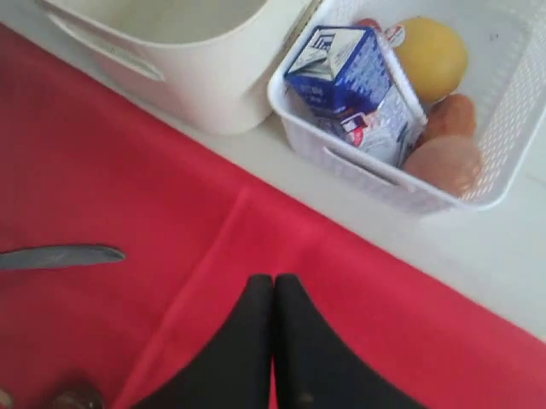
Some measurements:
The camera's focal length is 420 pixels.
<question>Which one is closer to the lens, the spot at (434, 281) or the spot at (264, 54), in this image? Tell me briefly.</question>
<answer>Closer: the spot at (264, 54)</answer>
<question>What's the camera depth reading for the spot at (427, 311)? Answer in a sentence.</question>
<answer>Its depth is about 28.7 centimetres.</answer>
<question>Depth estimate for the spot at (450, 357), please. Tell me briefly.</question>
<answer>28.0 centimetres, roughly.</answer>
<question>Which of the spot at (159, 84) or the spot at (77, 284) is the shorter distance from the camera? Tell me briefly.</question>
<answer>the spot at (159, 84)</answer>
